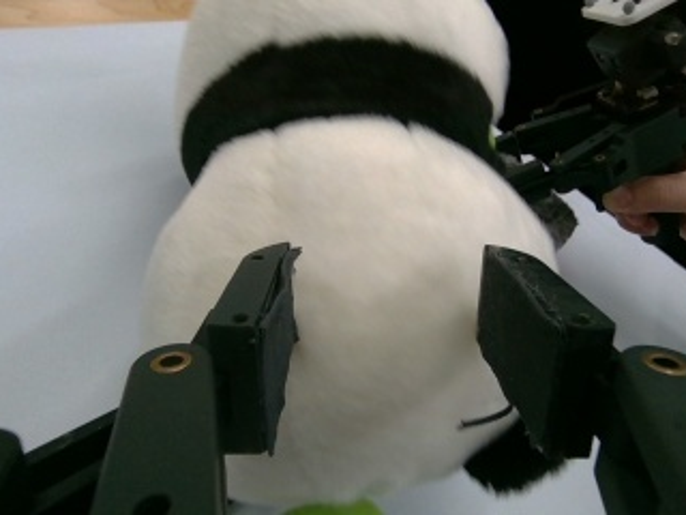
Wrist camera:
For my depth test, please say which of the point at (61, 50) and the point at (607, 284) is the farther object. the point at (607, 284)
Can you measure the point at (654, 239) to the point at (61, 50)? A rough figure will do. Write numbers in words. sixteen inches
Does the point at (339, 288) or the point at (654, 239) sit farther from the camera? the point at (654, 239)
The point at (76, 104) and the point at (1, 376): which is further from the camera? the point at (76, 104)
